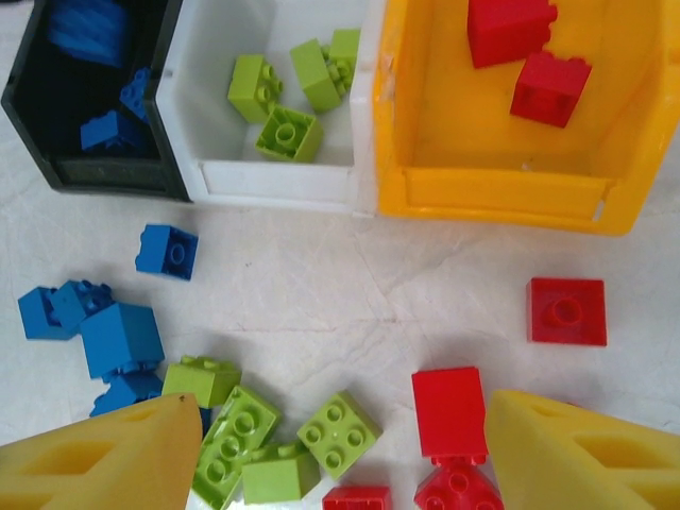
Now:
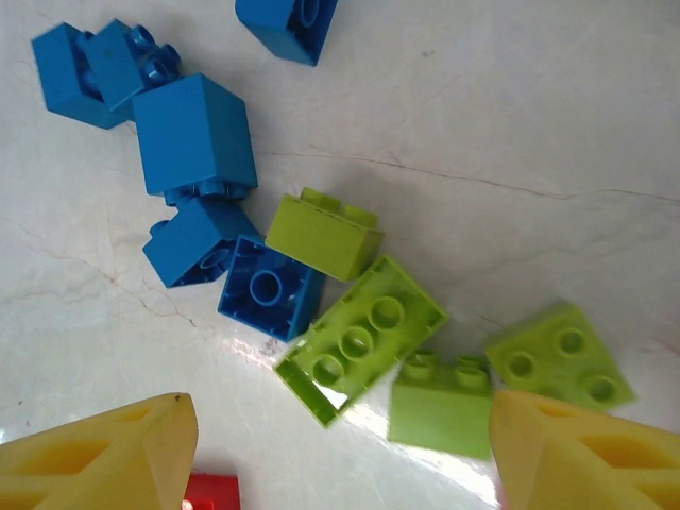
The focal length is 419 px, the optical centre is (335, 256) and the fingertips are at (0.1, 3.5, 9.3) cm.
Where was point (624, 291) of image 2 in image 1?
[373, 377]
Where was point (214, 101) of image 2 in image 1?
[127, 316]
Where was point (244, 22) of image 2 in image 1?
[140, 270]
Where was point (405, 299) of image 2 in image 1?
[253, 411]
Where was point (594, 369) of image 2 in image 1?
[349, 427]
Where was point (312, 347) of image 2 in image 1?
[206, 458]
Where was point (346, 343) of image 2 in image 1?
[225, 449]
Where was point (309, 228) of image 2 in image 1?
[184, 380]
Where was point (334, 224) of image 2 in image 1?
[198, 375]
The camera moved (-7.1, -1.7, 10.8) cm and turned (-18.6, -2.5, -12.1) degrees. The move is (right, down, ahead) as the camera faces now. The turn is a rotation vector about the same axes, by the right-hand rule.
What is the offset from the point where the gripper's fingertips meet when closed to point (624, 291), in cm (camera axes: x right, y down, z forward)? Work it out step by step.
Match in image 1: (373, 377)
Lens distortion: small
Corrected for the turn = (373, 377) rotated by (18.6, 2.5, 12.1) degrees = (378, 246)
Disparity in x = 378 − 624 = -246 px
Pixels from centre = 378 − 335 = 43 px
Depth = (focal length × move right − pixels from centre × move ahead) / disparity = (419 × (-7.1) − 43 × 10.8) / (-246) = (-2974.9 − 464.4) / (-246) = -3439.3 / (-246) = 14.0 cm
Right of the camera = (x − centre x) × depth / focal length = (624 − 335) × 14.0 / 419 = 9.7 cm
Down from the camera = (y − centre y) × depth / focal length = (291 − 256) × 14.0 / 419 = 1.2 cm
Offset = (right, down, depth) − fingertips = (9.7, 1.2, 14.0) − (0.1, 3.5, 9.3) = (9.6, -2.3, 4.7) cm
Between the fingers? no
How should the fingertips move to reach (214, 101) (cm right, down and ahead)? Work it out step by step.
Match in image 1: (127, 316)
Lens distortion: small
Corrected for the turn = (127, 316) rotated by (18.6, 2.5, 12.1) degrees = (151, 136)
Disparity in x = 151 − 214 = -63 px
Pixels from centre = 151 − 335 = -184 px
Depth = (focal length × move right − pixels from centre × move ahead) / disparity = (419 × (-7.1) − (-184) × 10.8) / (-63) = (-2974.9 − (-1987.2)) / (-63) = -987.7 / (-63) = 15.7 cm
Right of the camera = (x − centre x) × depth / focal length = (214 − 335) × 15.7 / 419 = -4.5 cm
Down from the camera = (y − centre y) × depth / focal length = (101 − 256) × 15.7 / 419 = -5.8 cm
Offset = (right, down, depth) − fingertips = (-4.5, -5.8, 15.7) − (0.1, 3.5, 9.3) = (-4.6, -9.3, 6.4) cm
Between the fingers? no
